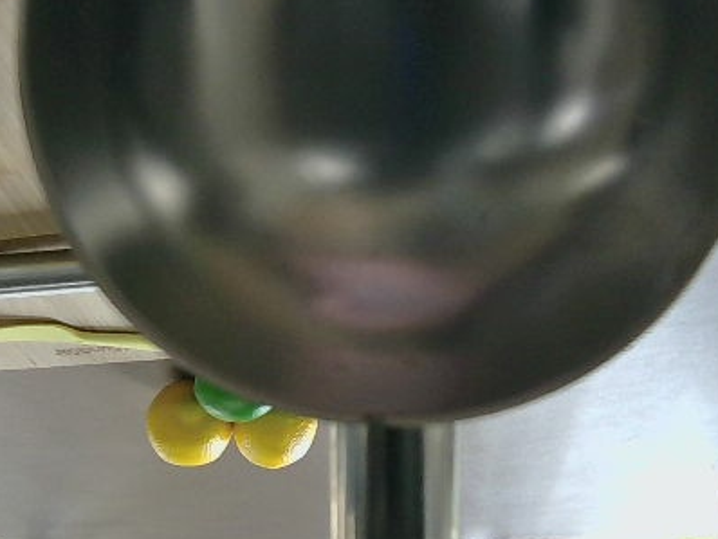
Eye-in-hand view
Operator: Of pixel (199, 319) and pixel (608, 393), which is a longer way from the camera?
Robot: Pixel (608, 393).
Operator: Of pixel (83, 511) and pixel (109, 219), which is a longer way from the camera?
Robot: Pixel (83, 511).
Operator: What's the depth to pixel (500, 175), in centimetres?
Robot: 8.8 cm.
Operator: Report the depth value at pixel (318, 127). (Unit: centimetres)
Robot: 8.3 cm.
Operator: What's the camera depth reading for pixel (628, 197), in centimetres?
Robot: 9.6 cm.
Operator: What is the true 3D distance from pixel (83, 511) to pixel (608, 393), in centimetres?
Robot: 62.0 cm.
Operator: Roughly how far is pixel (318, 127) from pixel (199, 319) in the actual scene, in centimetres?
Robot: 2.7 cm.
